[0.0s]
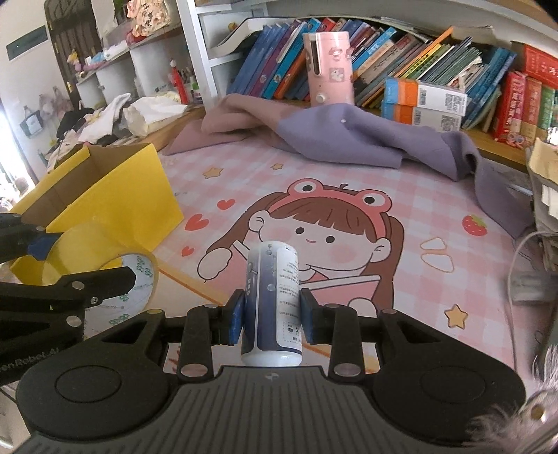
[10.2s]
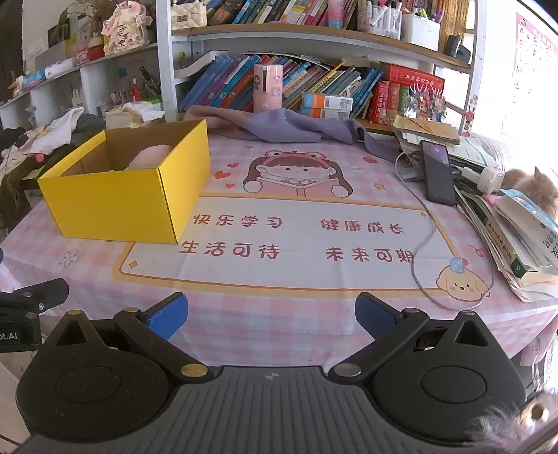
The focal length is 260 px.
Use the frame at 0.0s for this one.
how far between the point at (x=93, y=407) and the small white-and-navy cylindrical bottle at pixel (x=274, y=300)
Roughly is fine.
9 centimeters.
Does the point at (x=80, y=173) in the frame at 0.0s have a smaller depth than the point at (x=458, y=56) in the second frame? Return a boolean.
True
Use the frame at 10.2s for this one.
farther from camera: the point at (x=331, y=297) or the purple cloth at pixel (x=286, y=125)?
The purple cloth at pixel (x=286, y=125).
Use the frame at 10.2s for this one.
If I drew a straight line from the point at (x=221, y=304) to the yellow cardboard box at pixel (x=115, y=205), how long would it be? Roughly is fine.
19 centimeters.
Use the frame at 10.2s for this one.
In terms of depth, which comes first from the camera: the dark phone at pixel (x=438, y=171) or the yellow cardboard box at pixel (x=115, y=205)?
The yellow cardboard box.
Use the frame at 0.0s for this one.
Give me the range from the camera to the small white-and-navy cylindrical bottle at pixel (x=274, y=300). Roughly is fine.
12 centimeters.
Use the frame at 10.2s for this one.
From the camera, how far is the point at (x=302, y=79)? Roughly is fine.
69 centimeters.
